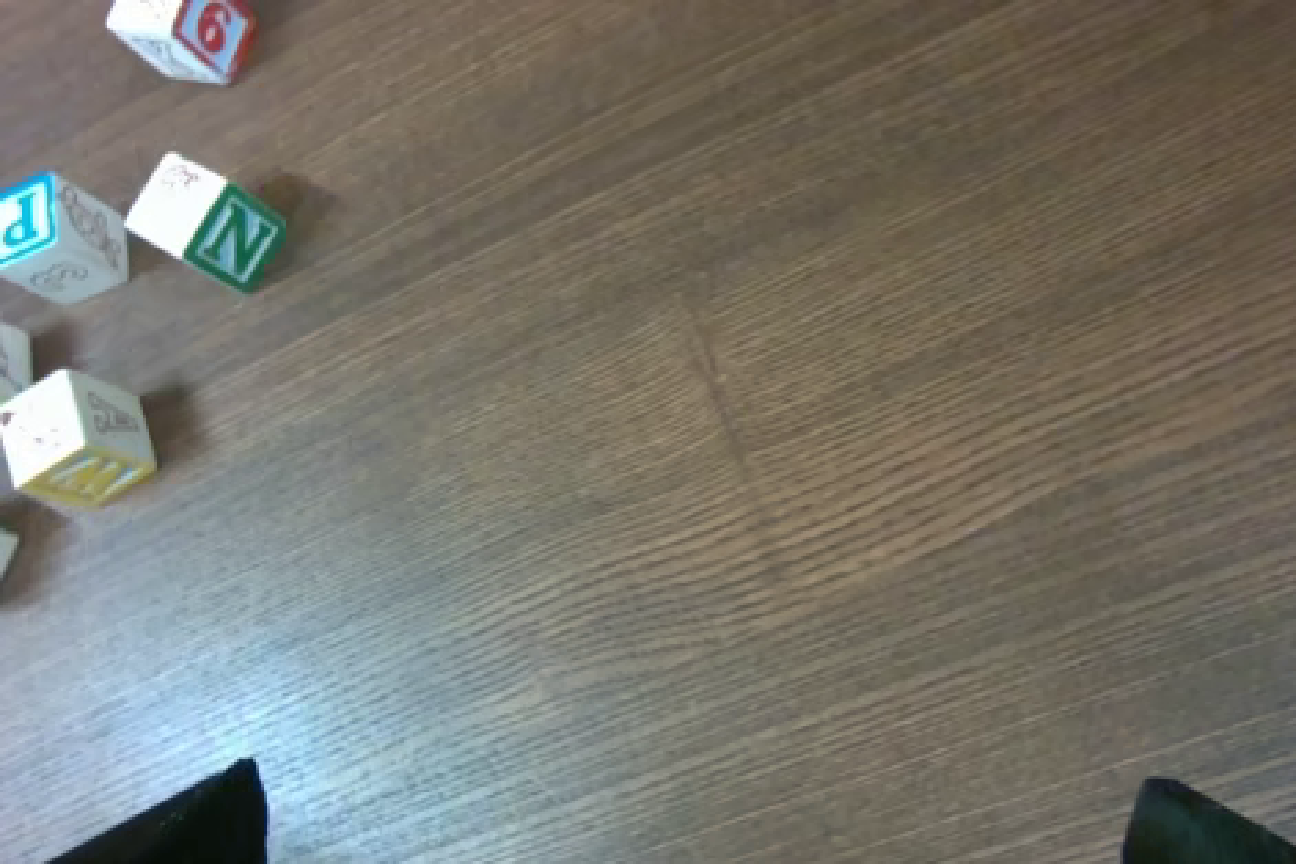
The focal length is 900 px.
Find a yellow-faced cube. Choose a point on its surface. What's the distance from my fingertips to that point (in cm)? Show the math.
Where the fingertips would meet: at (693, 822), depth ~ 9.5 cm
Yellow-faced cube: at (78, 444), depth ~ 27.7 cm
Forward = object depth - fingertip depth = 27.7 - 9.5 = 18.2 cm
Right of the fingertips ~ -19.3 cm
Down from the fingertips ~ -5.0 cm
Straight-line distance = sqrt(forward**2 + right**2 + down**2) = sqrt(18.2**2 + (-19.3)**2 + (-5.0)**2) = 27.0 cm
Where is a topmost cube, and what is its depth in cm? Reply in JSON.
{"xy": [193, 42], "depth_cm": 31.9}
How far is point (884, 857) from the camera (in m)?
0.22
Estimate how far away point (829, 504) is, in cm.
24.4
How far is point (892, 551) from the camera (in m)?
0.24
